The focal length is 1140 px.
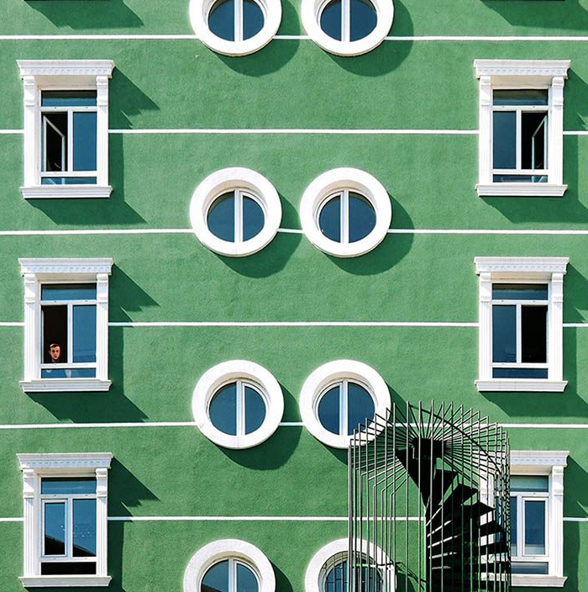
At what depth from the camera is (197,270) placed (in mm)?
14274

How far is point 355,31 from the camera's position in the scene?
1469cm

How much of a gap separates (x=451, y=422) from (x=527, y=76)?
5047 millimetres

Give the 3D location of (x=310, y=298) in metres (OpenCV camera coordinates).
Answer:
(0.20, 0.03, 14.23)

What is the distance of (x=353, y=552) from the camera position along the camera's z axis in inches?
495

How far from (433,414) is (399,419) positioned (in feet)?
5.70

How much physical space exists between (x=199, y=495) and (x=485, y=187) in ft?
17.1

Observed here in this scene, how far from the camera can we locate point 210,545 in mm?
13837

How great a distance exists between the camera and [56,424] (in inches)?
553

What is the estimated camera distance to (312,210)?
46.8 ft

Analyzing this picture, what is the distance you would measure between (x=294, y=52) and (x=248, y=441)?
495cm

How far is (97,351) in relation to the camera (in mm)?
14163

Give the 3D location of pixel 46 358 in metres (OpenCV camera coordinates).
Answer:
(-3.11, 0.79, 14.33)

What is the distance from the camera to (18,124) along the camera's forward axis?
14.5m

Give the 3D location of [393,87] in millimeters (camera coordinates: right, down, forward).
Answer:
(1264, -2651, 14467)

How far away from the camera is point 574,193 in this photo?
14339mm

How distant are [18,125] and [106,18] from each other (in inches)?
69.7

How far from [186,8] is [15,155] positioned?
2868 millimetres
